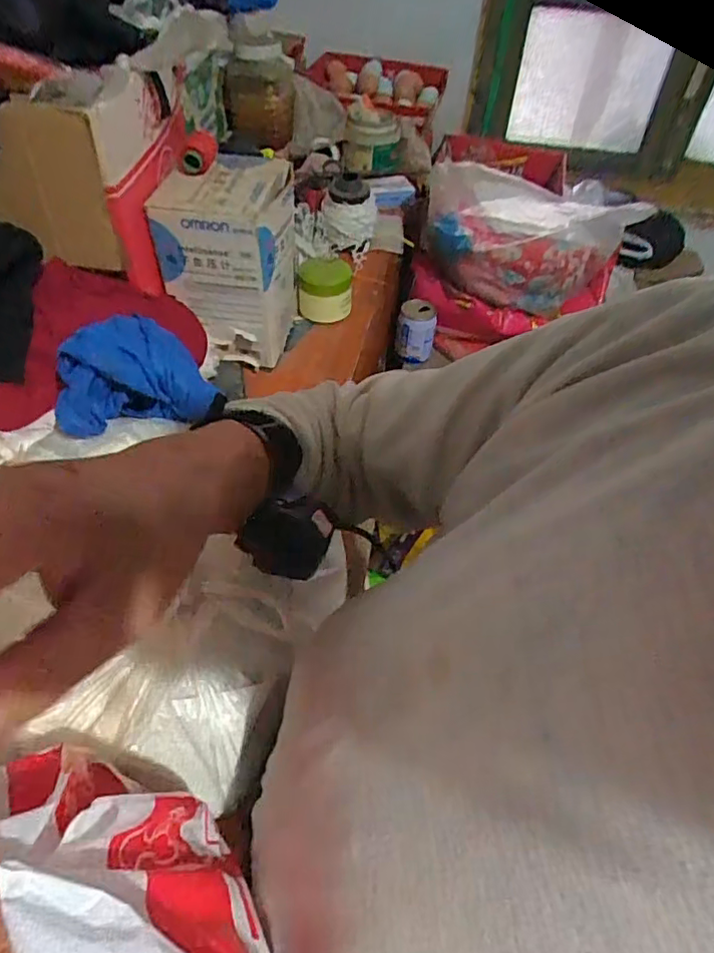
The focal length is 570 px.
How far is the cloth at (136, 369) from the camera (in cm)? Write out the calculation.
Endpoints: (58, 393), (219, 393)
Real size ≈ 13.4 cm
Size in pixels = 219 - 58 = 161 px
Distance = focal length × real size / size in pixels = 570 × 13.4 / 161 = 47.4 cm
